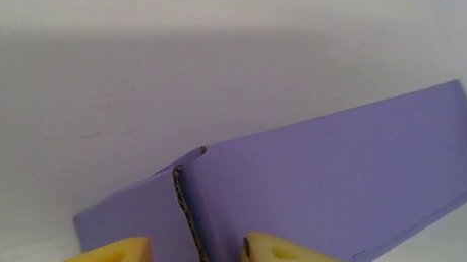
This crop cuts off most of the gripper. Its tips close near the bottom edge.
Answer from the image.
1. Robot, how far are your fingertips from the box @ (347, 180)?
around 2.2 inches
